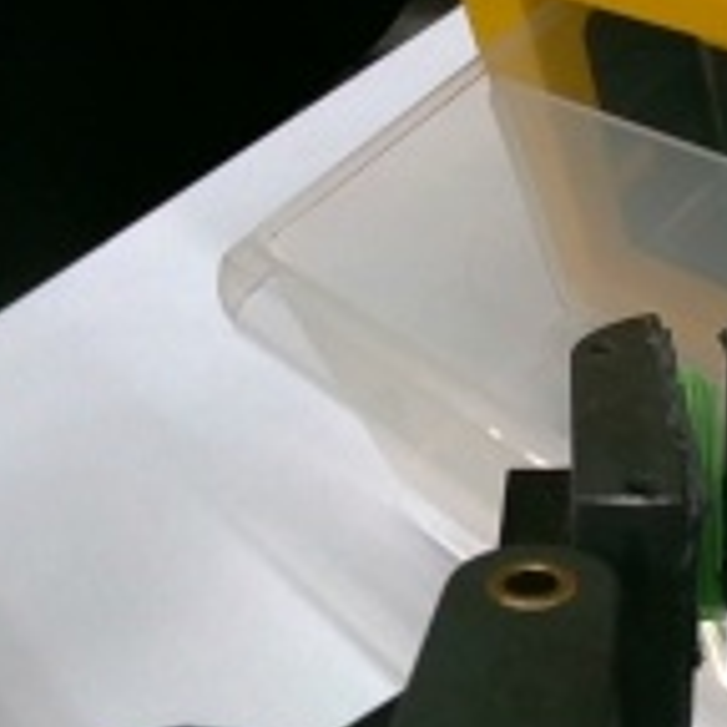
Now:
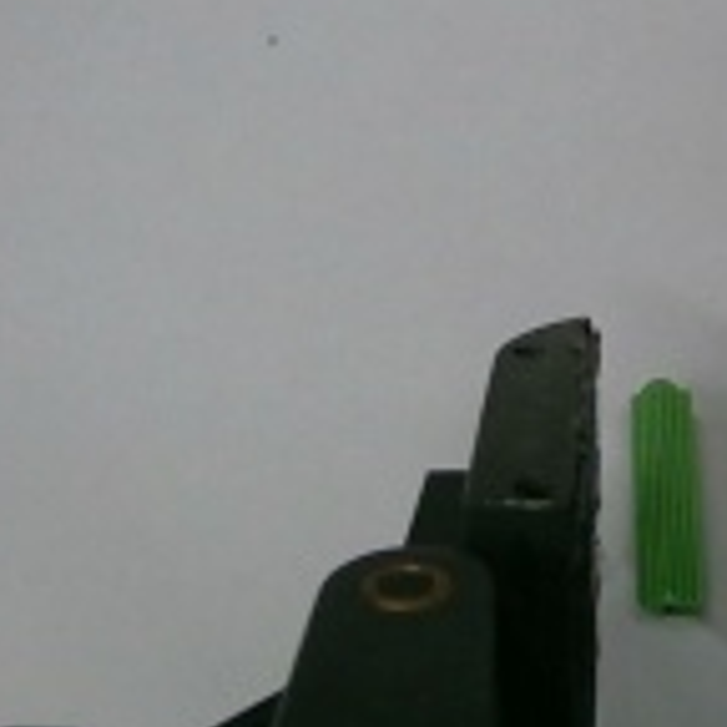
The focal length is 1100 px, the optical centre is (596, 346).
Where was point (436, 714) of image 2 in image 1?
on the gripper
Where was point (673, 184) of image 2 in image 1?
out of view
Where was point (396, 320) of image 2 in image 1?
out of view
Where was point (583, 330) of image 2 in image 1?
on the gripper
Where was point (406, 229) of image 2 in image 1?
out of view
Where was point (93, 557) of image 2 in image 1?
out of view
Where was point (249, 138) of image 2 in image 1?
out of view
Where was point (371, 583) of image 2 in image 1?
on the gripper
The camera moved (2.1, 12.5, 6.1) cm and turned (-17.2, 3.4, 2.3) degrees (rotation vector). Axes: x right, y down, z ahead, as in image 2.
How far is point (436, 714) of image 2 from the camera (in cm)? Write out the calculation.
Match in image 1: it moves with the camera, so can't triangulate
Estimated depth ≈ 5.8 cm
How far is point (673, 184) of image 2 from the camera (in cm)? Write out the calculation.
Match in image 1: out of view, so can't triangulate
Estimated depth ≈ 13.5 cm
